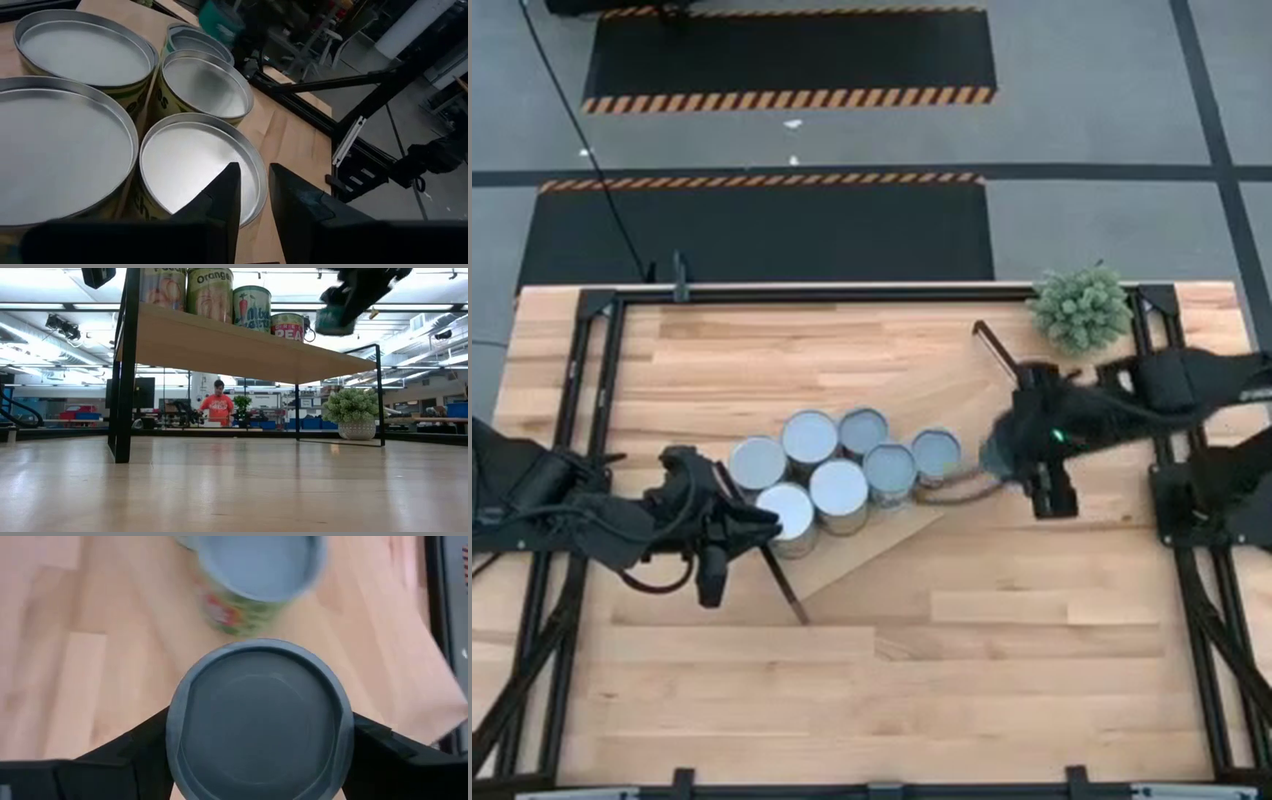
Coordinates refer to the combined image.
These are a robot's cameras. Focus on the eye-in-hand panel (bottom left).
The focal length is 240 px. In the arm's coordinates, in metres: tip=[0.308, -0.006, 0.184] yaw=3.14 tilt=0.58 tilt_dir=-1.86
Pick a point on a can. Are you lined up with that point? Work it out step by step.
Can: at (260, 728)
Where the gripper would land: (254, 710)
Error right in the picture ≈ -0.004 m
Error up in the picture ≈ -0.007 m
Picture right, in the arm's axes = (cos(yaw), sin(yaw)) = (cos(3.14), sin(3.14)) = (-1.000, 0.002)
Picture up, in the arm's axes = (-sin(yaw), cos(yaw)) = (-0.002, -1.000)
Move = error right · picture right + error up · picture up = -0.004 · (-1.000, 0.002) + (-0.007) · (-0.002, -1.000) = (0.004, 0.007) m
Goal = tip + move = (0.308, -0.006) + (0.004, 0.007) = (0.312, 0.001) m
Length of the move = √(0.004² + 0.007²) = 0.008 m
Lined up (within 0.02 m)? 0.008 < 0.02, so yes
